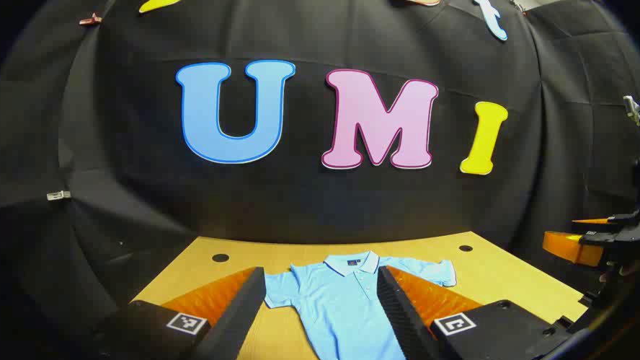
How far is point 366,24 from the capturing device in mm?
530

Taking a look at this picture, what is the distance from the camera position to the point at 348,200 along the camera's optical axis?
0.70 metres

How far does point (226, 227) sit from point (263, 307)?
14.01 inches

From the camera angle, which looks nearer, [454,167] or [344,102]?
[344,102]

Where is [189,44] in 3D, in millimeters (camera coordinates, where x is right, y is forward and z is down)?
(-387, 482, -442)

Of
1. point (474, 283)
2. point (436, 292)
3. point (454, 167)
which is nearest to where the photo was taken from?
point (436, 292)

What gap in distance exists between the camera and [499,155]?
67.7 cm

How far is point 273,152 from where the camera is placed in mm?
620

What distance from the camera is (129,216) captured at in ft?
1.85

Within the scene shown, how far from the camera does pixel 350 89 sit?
577mm

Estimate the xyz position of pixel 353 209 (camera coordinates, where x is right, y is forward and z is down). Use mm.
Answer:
(105, 711, 106)

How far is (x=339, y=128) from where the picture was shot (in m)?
0.61

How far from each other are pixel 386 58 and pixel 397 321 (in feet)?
2.28

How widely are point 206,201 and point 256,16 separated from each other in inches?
25.85

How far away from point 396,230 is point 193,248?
2.227 ft

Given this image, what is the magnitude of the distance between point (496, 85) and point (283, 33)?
0.77 metres

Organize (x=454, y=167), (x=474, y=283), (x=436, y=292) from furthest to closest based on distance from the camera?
(x=454, y=167)
(x=474, y=283)
(x=436, y=292)

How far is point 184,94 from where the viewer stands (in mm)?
526

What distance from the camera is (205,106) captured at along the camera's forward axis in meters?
0.55

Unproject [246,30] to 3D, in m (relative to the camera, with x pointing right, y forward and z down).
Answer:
(-0.210, 0.499, -0.474)

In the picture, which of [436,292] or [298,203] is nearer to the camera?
[436,292]

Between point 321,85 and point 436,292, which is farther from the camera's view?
point 321,85

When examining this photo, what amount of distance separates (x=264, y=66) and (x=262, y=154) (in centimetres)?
27.2
